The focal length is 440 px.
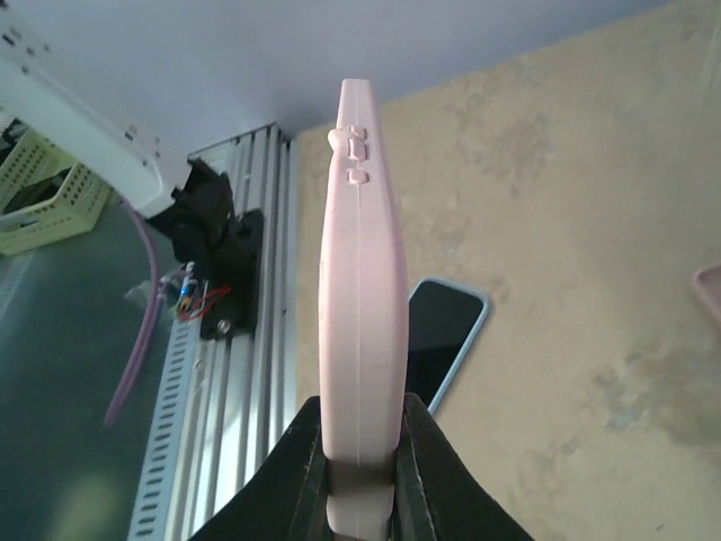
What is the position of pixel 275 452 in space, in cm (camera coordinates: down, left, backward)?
(2.9, 1.3, -6.8)

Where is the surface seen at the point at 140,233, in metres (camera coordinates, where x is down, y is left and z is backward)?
(-0.054, 0.350, -0.696)

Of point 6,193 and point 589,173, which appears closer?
point 589,173

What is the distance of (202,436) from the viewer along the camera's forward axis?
44.5cm

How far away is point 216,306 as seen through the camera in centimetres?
52.9

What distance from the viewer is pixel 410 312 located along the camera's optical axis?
0.435 metres

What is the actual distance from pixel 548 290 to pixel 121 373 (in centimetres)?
49.5

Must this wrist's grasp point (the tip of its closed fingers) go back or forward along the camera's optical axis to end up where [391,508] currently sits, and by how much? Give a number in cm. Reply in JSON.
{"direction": "back", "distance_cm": 2.0}

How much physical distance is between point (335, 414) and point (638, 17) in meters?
0.772

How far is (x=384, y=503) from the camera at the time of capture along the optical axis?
0.073 metres

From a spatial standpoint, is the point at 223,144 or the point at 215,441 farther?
the point at 223,144

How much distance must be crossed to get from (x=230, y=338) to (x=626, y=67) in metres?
0.601

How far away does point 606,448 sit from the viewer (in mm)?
324

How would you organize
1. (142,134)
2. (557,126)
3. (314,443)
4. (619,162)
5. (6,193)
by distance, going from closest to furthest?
(314,443) → (142,134) → (619,162) → (557,126) → (6,193)

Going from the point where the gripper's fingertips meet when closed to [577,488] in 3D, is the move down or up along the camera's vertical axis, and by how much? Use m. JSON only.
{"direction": "down", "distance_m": 0.126}

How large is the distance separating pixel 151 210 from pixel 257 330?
17.0cm

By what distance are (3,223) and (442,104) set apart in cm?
72.4

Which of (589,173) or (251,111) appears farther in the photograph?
(251,111)

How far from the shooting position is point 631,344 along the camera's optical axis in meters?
0.362

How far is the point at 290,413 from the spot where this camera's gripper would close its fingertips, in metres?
0.357

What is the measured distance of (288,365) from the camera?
462mm

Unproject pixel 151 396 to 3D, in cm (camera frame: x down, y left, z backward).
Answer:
(14.5, 23.7, -49.7)

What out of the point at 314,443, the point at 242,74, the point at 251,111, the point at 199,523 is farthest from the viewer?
the point at 251,111

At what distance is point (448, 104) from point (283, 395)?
1.512 feet

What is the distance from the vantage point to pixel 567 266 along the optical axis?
1.386 feet

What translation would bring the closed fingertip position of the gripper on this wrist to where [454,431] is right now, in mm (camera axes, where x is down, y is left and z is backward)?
(103, -78, -272)

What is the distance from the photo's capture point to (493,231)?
0.476 m
